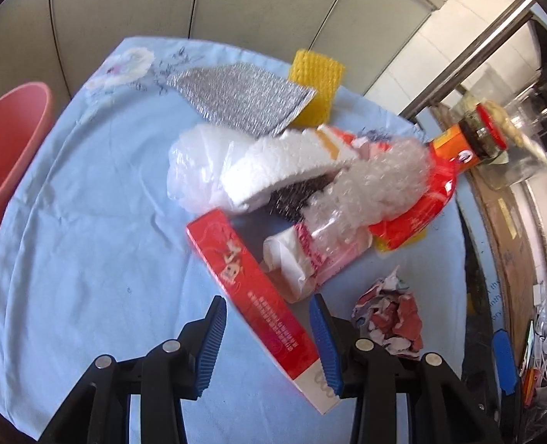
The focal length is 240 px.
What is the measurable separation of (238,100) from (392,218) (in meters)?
0.165

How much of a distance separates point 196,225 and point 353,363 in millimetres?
97

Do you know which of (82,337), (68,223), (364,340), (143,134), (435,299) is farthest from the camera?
(435,299)

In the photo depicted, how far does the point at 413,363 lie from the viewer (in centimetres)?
6.5

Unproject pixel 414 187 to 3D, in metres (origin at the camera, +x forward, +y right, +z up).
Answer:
(0.124, 0.084, 0.022)

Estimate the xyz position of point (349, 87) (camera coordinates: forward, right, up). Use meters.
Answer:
(0.880, 0.329, 0.590)

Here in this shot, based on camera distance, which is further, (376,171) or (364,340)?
(376,171)

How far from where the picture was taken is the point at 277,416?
127 mm

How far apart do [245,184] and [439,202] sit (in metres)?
0.138

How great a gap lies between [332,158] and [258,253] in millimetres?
83

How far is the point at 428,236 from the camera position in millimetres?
244

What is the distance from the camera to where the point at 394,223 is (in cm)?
13.8

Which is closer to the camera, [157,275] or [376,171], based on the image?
[376,171]

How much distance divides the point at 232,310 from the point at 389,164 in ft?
0.438

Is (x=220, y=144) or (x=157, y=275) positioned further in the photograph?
(x=157, y=275)

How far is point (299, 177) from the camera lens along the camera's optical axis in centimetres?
11.5

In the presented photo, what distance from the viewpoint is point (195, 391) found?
59mm

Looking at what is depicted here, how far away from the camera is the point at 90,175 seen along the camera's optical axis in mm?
147

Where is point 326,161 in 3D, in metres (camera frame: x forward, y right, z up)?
(0.127, 0.029, 0.034)

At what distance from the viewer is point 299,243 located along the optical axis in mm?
141

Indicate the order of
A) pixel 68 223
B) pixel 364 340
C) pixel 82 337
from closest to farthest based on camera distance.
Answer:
1. pixel 364 340
2. pixel 82 337
3. pixel 68 223

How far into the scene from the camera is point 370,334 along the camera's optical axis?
14.1 centimetres

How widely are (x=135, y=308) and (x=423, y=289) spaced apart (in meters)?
0.267
